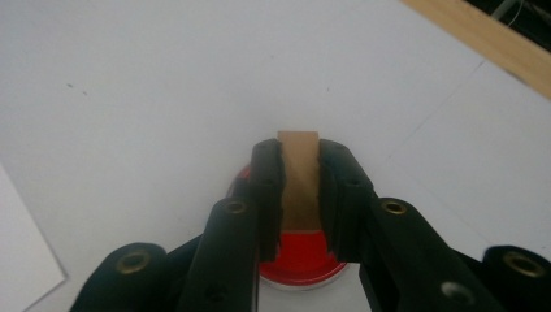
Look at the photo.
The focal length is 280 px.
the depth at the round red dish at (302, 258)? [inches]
5.9in.

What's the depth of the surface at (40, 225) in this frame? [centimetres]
15.6cm.

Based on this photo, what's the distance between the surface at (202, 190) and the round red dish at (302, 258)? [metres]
0.072m.

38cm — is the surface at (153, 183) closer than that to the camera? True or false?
True.

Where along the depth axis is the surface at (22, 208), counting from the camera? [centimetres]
15.9cm.

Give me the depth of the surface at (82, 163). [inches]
6.9in.

